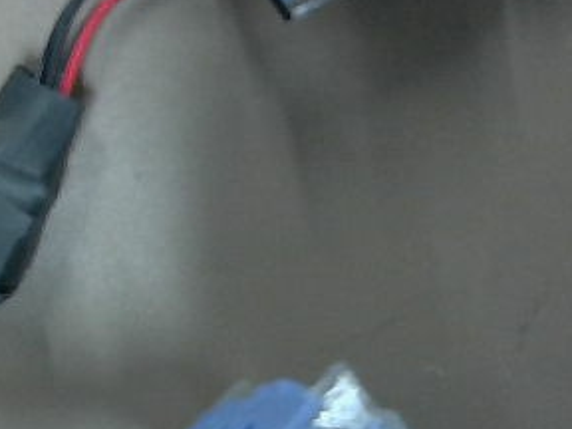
Looking at this photo, what's the depth of pixel (56,136)? Tell me briefly.
Answer:
Looks like 14.4 cm.
Looking at this photo, what's the depth of pixel (283,159)? Tell me briefly.
Answer:
Looks like 15.6 cm.
Looking at this photo, what's the depth of pixel (269,40)? Tell me briefly.
Answer:
Looks like 15.4 cm.
Looking at this photo, what's the depth of pixel (247,241)? Tell me briefly.
Answer:
Looks like 15.8 cm.
Looking at this photo, what's the depth of pixel (229,217)? Tell me briefly.
Answer:
Looks like 15.7 cm.
Looking at this photo, what's the depth of pixel (189,326)? Tell me briefly.
Answer:
Looks like 15.9 cm.
